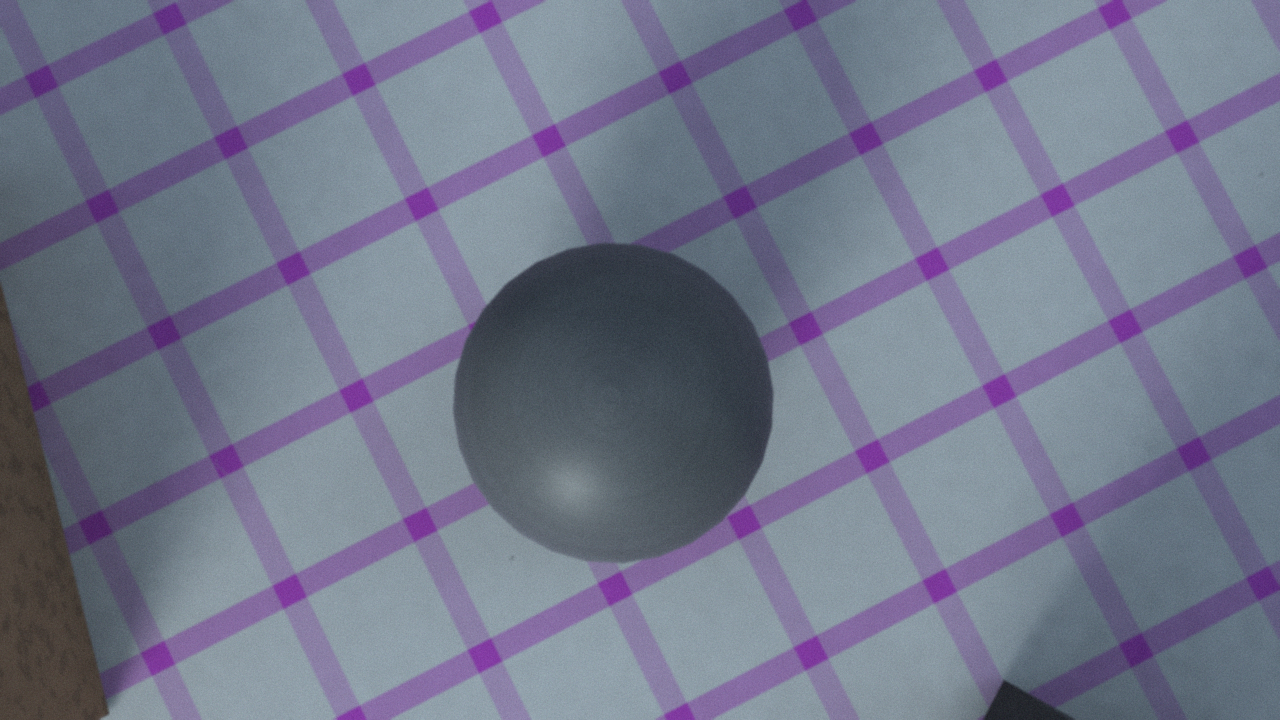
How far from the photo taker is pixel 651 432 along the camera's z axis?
20.4 cm

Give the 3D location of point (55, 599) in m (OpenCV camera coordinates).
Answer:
(-0.111, 0.045, 0.246)

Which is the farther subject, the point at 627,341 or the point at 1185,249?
the point at 1185,249

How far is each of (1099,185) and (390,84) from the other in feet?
0.478

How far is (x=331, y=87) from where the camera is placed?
26.4 centimetres

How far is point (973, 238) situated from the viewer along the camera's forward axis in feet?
0.862

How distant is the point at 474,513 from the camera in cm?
25.8

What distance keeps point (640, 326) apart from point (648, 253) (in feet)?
0.065

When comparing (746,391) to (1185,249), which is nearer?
(746,391)

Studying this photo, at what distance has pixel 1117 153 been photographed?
0.867 ft

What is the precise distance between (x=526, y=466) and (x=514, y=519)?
0.015 meters

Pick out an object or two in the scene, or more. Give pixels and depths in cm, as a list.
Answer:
- ball (613,403): 20.3 cm

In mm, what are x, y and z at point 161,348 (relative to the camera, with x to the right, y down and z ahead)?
(-96, -2, 260)

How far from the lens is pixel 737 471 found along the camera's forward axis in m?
0.216

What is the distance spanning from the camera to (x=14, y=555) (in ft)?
0.770

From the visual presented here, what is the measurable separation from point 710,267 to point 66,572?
0.140m

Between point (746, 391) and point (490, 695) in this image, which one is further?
point (490, 695)

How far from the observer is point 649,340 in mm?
206
